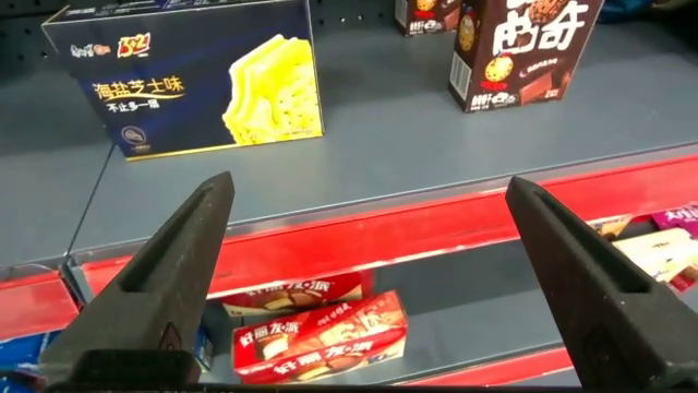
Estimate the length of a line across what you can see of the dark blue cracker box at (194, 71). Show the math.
Physical size ≈ 15.7 cm
Endpoints: (79, 85), (314, 58)
Apparent size = √((314 - 79)² + (85 - 58)²) = 237 px
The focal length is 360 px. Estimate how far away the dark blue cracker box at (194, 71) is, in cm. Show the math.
Distance = focal length × physical size / apparent size = 360 × 15.7 / 237 = 23.8 cm
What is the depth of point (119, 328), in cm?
6.6
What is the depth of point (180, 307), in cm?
8.1
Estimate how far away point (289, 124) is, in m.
0.28
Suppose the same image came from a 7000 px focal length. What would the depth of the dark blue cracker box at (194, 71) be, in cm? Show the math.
Distance = focal length × physical size / apparent size = 7000 × 15.7 / 237 = 463.7 cm
